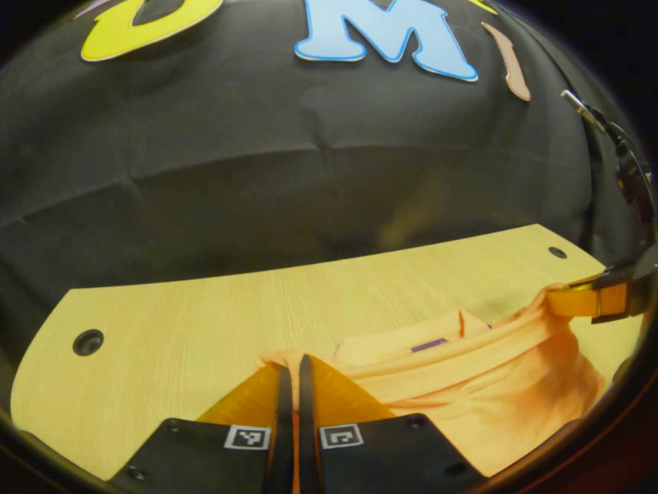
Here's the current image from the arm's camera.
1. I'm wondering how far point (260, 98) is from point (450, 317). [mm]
roughly 436 millimeters
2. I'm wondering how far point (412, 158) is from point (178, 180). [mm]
roughly 405 millimeters
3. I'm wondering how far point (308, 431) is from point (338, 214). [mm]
roughly 381 millimeters
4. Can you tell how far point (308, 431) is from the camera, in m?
roughly 0.069 meters
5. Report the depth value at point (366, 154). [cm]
roughly 39.0 centimeters
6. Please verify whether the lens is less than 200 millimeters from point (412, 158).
nope
